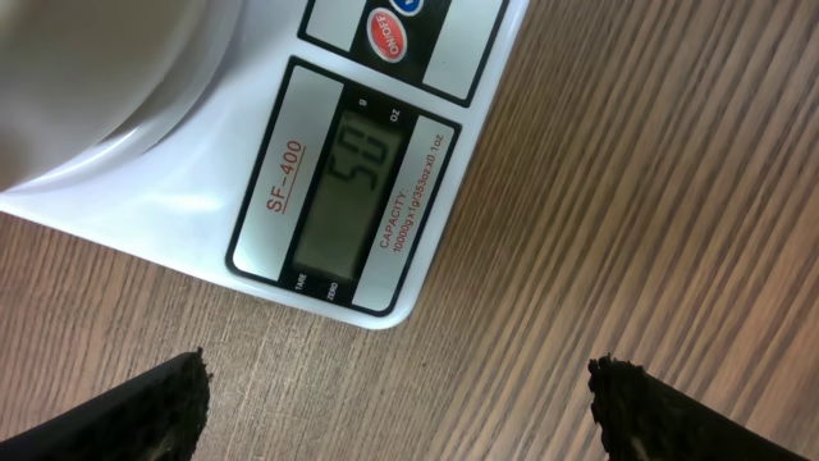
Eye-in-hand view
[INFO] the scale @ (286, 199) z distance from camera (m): 0.127
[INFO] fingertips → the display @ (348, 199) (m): 0.059
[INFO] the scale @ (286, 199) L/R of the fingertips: left
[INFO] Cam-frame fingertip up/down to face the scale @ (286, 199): up
